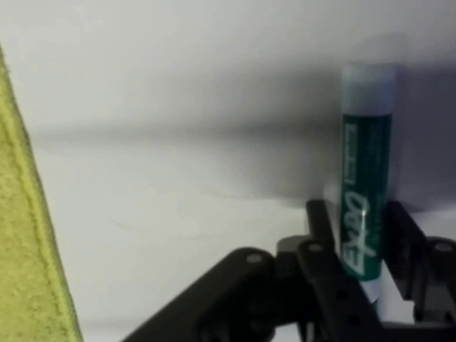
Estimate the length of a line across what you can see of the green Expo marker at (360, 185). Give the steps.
Physical span ≈ 1.8 cm
Endpoints: (340, 184), (387, 187)
Span in the image = √((387 − 340)² + (187 − 184)²) = 47 px
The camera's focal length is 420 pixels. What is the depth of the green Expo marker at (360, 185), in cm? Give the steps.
Depth = focal length × physical span ÷ span in the image = 420 × 1.8 ÷ 47 = 16.1 cm
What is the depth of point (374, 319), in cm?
8.9
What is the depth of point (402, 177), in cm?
17.2
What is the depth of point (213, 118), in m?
0.164
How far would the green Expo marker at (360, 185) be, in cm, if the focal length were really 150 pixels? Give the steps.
Depth = focal length × physical span ÷ span in the image = 150 × 1.8 ÷ 47 = 5.7 cm
